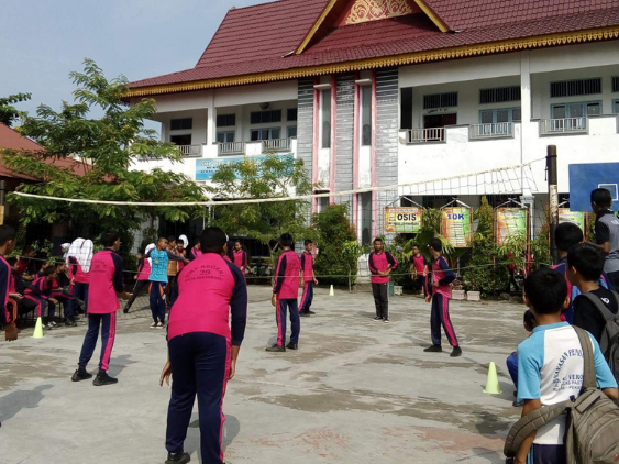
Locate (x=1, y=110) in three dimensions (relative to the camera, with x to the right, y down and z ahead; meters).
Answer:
(-14.96, -5.91, 27.19)

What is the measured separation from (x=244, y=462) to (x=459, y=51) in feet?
53.7

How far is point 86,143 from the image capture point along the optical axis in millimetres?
16164

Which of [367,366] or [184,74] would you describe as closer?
[367,366]

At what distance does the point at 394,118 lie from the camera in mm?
19300

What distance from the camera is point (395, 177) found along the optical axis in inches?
748

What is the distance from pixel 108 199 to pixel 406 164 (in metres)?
9.57

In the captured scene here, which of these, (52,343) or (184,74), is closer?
(52,343)

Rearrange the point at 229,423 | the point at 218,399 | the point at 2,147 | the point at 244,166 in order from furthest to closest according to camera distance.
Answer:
the point at 244,166 → the point at 2,147 → the point at 229,423 → the point at 218,399

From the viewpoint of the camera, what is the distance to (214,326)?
3.62 meters

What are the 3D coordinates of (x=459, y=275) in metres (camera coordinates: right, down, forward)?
(4.25, 1.24, 16.45)

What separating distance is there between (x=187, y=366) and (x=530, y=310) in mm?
2117

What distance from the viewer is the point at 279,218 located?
18117 mm

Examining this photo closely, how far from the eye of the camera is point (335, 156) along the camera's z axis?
20.0 m

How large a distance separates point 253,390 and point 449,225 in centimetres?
1168

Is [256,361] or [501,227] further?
[501,227]

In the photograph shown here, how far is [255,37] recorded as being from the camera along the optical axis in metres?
24.8

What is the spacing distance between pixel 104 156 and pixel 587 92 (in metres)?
14.7

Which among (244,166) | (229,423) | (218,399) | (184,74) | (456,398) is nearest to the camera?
(218,399)

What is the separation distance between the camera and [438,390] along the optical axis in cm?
598

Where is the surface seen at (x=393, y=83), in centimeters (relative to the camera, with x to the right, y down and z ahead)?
(280, -500, 1931)

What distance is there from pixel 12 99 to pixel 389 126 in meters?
19.9

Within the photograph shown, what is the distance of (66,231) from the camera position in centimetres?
1608
